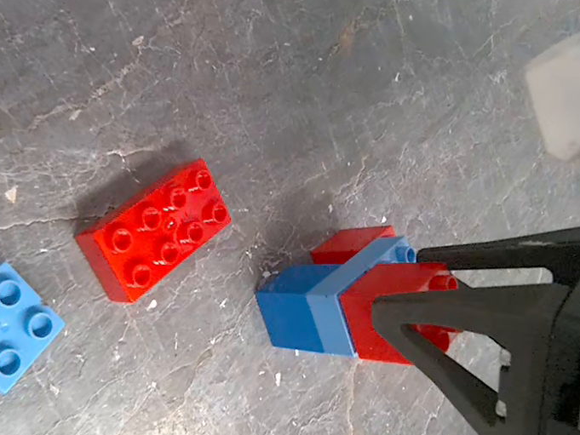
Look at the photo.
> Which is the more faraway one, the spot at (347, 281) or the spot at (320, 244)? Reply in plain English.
When the spot at (347, 281) and the spot at (320, 244) are compared by camera distance, the farther is the spot at (320, 244).
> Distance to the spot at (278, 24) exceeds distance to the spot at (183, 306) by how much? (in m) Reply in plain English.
The range offset of the spot at (278, 24) beyond the spot at (183, 306) is 0.058 metres.
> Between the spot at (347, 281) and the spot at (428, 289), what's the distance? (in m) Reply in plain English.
Between the spot at (347, 281) and the spot at (428, 289), the distance is 0.038 metres.
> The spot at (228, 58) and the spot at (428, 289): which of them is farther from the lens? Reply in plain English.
Of the spot at (228, 58) and the spot at (428, 289), the more distant from the viewpoint is the spot at (228, 58).
